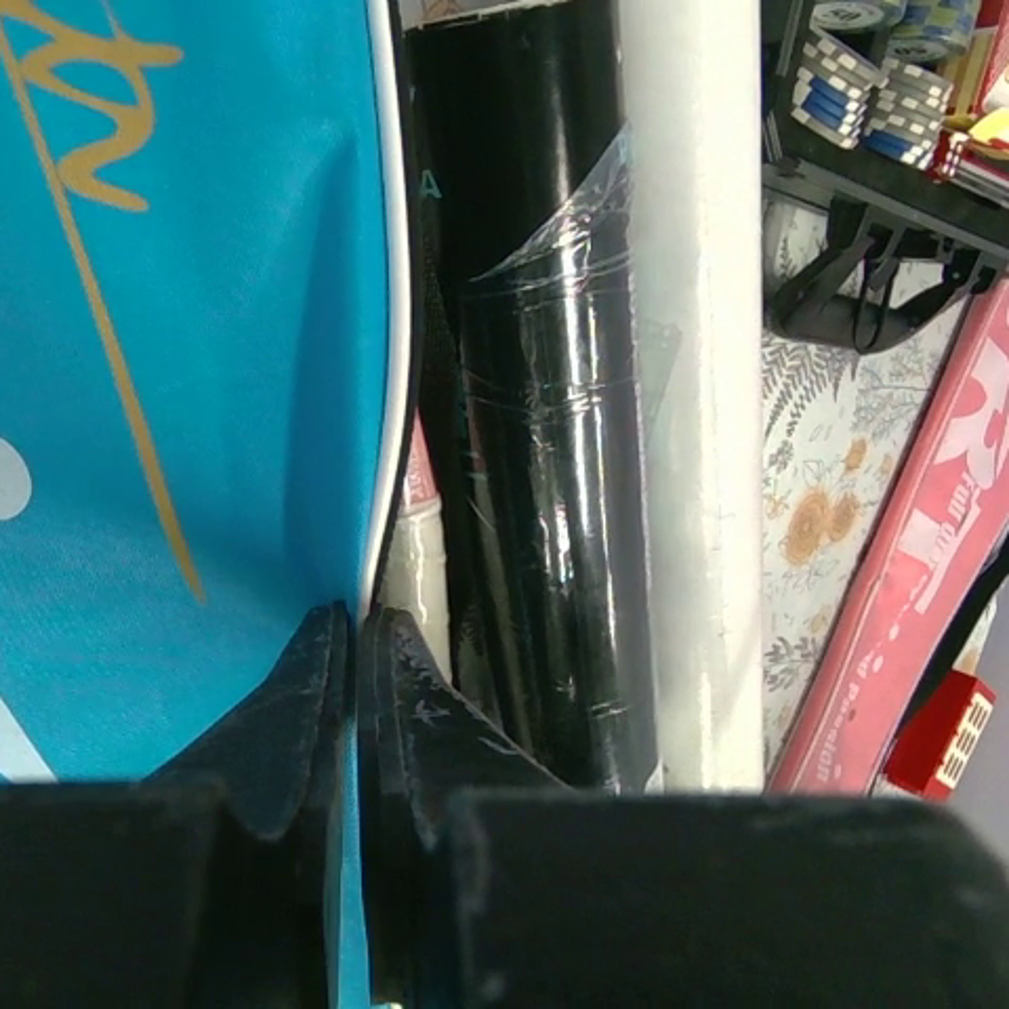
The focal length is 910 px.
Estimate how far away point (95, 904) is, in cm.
3.0
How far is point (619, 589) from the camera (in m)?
0.314
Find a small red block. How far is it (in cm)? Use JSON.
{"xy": [955, 736], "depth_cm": 67.9}
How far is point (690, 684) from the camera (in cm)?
37.7
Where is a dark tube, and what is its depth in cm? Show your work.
Location: (534, 421)
Endpoints: (466, 405), (636, 392)
Size in pixels = √((636 − 466)² + (405 − 392)²) = 170 px
Physical size ≈ 5.4 cm
Depth = focal length × physical size ÷ size in pixels = 910 × 5.4 ÷ 170 = 28.9 cm
